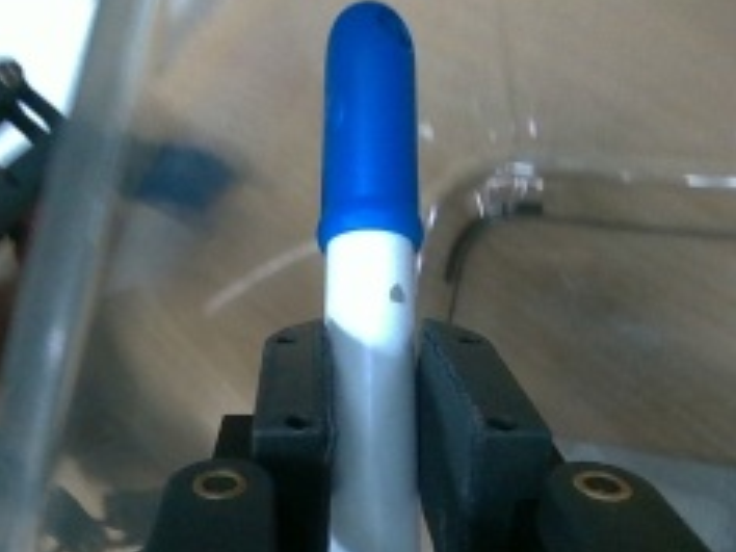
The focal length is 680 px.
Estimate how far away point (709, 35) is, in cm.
18.2
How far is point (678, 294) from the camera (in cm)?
17.7
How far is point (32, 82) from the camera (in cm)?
24.9
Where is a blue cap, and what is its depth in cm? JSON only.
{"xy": [372, 191], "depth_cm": 11.4}
